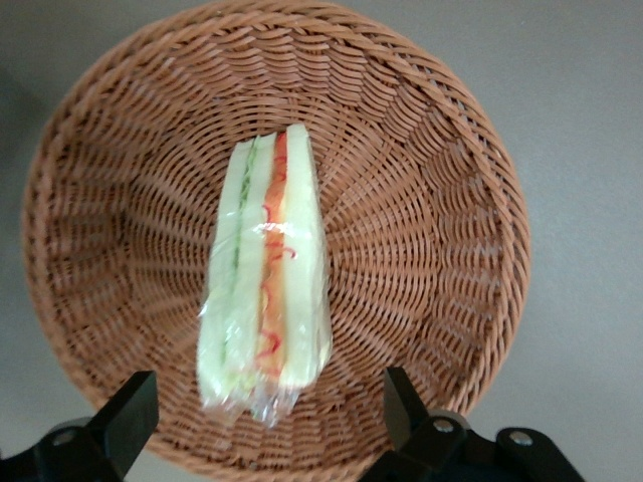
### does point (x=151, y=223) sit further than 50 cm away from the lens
No

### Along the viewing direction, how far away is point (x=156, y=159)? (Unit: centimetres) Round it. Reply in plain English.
I'd say 25 cm.

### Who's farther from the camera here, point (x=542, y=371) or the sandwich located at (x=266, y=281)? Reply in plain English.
Point (x=542, y=371) is further away.

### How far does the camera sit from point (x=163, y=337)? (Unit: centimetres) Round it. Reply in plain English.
It's roughly 28 cm from the lens.

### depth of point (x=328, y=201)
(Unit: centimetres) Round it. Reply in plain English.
Looks like 25 cm.

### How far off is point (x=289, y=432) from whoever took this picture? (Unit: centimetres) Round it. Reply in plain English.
The depth is 27 cm.

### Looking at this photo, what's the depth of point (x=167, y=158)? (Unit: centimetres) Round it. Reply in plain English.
About 25 cm from the camera.

